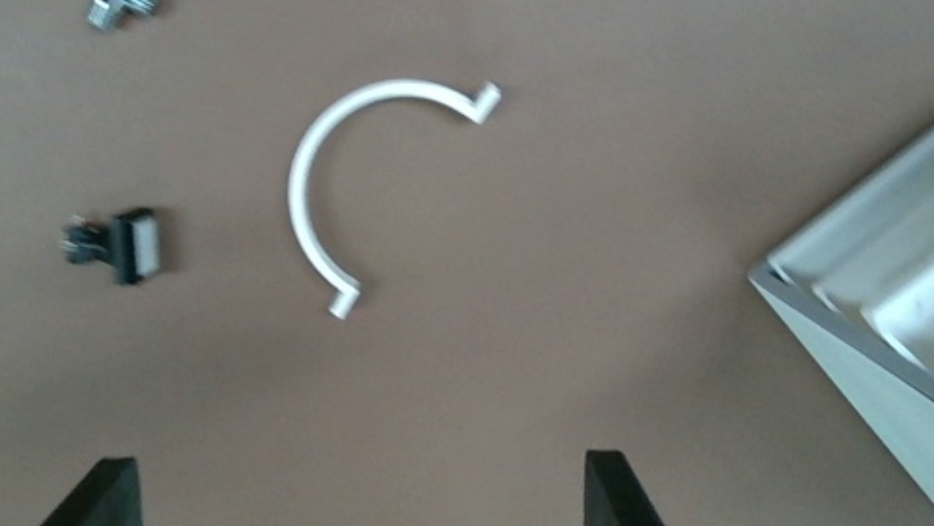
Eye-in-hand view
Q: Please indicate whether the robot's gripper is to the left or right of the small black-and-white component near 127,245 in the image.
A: Right.
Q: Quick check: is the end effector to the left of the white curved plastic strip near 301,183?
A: Nope.
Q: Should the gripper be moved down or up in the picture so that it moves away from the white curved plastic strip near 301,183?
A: Down.
